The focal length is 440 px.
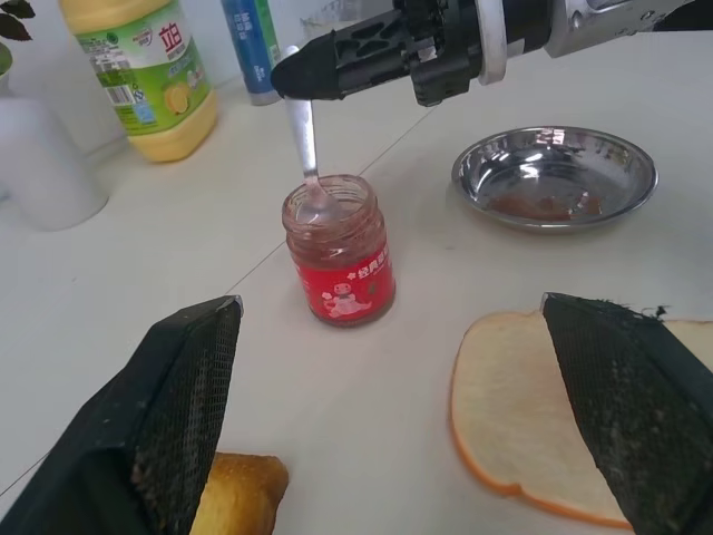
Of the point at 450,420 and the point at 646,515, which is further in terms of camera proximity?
the point at 450,420

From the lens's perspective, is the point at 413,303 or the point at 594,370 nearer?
the point at 594,370

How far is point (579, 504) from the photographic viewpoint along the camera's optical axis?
0.170 meters

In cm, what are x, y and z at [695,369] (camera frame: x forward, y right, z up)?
(6.4, 5.0, -1.4)

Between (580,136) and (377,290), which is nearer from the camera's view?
(377,290)

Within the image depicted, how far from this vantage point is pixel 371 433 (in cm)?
21.9

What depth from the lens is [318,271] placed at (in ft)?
0.790

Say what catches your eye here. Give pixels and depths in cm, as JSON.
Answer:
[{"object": "spoon", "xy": [303, 145], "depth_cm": 23.9}, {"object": "round steel dish", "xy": [554, 175], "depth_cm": 34.9}, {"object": "red jam", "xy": [348, 288], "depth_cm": 24.6}]

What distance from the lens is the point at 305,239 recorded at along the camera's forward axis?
0.233 metres

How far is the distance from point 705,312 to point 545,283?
8.1 cm

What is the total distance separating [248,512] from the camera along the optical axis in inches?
7.06

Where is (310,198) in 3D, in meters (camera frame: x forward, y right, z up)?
(0.243, -0.025, 0.040)

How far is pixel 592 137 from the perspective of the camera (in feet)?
1.122

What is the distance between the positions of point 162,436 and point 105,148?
0.623 meters

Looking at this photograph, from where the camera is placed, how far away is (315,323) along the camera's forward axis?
0.281m

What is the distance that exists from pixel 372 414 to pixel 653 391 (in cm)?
17.5

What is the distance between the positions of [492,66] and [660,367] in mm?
179

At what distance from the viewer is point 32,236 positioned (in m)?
0.442
